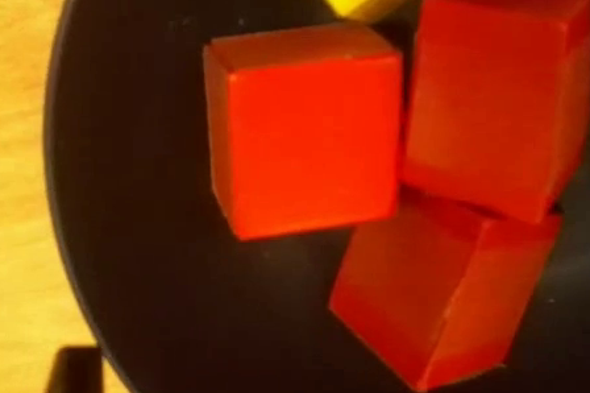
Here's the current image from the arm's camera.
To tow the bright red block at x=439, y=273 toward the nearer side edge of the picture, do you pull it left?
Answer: No.
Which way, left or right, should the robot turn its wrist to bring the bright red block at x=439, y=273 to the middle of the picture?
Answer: Right.
